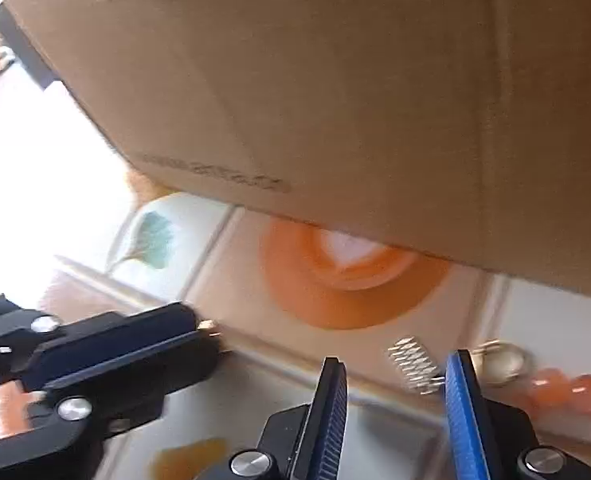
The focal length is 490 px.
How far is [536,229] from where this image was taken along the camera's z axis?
0.107 meters

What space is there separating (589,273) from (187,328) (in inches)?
4.63

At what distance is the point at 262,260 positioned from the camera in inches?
6.59

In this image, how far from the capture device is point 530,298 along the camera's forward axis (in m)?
0.127

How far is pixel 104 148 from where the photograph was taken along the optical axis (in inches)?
9.48

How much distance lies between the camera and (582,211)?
0.092 m

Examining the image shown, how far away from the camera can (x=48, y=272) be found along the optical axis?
0.205m

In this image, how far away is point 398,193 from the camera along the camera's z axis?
0.124 m

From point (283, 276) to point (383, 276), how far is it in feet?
0.110

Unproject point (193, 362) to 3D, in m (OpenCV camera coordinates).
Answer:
(-0.031, 0.035, 0.138)

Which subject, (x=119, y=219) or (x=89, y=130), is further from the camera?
(x=89, y=130)

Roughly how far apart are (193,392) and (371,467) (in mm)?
61

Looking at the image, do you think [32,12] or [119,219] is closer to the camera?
[32,12]

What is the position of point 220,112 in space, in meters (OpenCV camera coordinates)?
(-0.021, -0.035, 0.130)

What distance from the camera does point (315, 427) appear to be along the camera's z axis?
92 mm

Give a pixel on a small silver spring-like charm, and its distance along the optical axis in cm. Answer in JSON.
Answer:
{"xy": [416, 361], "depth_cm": 12.9}

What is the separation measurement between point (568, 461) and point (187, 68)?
4.77 inches

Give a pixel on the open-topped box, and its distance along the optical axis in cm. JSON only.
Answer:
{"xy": [557, 85], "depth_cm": 6.9}

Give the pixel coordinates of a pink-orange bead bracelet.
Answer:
(589, 403)

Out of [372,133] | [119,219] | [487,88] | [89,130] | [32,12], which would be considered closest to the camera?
[487,88]
